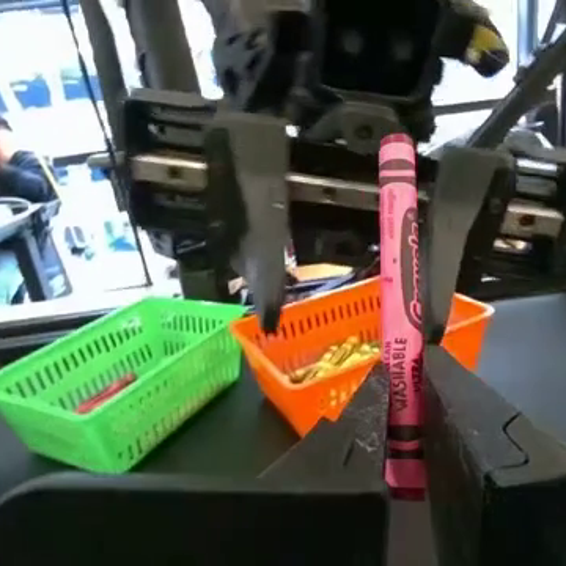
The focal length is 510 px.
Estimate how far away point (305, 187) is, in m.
0.19
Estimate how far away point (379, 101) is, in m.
0.19
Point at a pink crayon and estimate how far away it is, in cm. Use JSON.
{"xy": [398, 154], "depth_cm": 11.9}
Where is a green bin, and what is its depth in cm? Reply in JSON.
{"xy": [164, 340], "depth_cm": 43.9}
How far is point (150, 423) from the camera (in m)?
0.32
